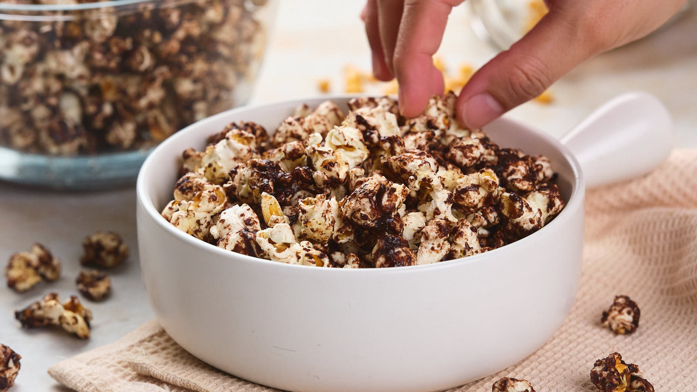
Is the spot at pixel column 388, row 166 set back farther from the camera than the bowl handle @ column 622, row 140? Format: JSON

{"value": false}

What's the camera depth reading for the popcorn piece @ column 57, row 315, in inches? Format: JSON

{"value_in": 17.7}

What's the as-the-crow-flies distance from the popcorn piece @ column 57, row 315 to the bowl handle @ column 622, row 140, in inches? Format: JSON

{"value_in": 9.8}

